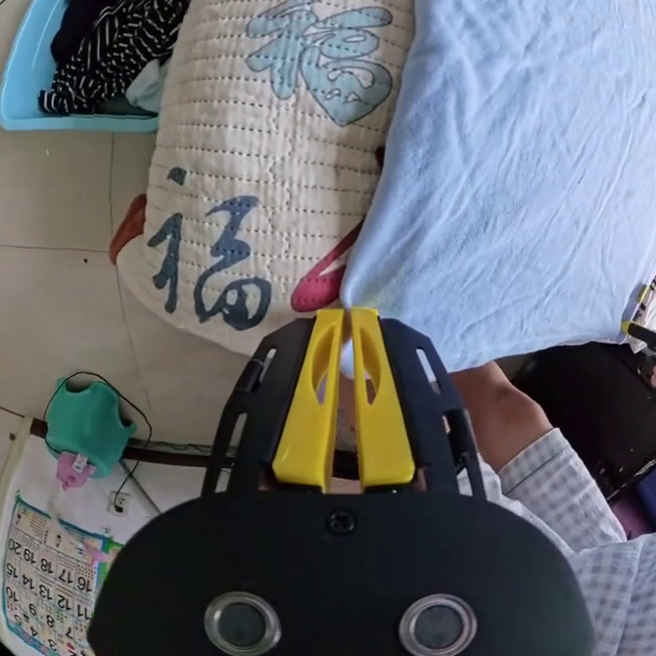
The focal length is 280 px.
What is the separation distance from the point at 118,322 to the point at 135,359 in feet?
0.462

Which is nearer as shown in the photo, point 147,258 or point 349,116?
point 349,116

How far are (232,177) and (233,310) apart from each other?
79 mm

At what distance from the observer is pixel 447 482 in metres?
0.058

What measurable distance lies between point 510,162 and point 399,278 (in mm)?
106

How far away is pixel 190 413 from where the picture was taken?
0.957m

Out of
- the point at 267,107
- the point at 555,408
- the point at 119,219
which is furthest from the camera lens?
the point at 555,408

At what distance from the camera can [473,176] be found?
0.130m

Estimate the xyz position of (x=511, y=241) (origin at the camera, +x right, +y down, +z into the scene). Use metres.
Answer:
(0.127, -0.059, 0.158)

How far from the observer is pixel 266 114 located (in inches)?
4.30

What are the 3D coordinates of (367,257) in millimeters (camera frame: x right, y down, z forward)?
(22, -39, 149)

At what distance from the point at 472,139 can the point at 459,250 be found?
6.8cm

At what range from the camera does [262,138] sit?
116 millimetres

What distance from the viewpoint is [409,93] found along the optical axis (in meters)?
0.103

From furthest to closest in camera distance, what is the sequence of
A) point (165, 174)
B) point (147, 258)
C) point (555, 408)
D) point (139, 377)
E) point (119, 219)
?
point (555, 408)
point (139, 377)
point (119, 219)
point (147, 258)
point (165, 174)

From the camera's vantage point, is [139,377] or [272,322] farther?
[139,377]

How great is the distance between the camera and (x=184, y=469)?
981mm

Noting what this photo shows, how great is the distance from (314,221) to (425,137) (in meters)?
0.075

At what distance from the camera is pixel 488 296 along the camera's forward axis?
181 mm

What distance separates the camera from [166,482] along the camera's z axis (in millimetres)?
923

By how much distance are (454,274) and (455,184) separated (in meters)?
0.059

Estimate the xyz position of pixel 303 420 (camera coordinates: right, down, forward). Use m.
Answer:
(-0.007, 0.027, 0.077)
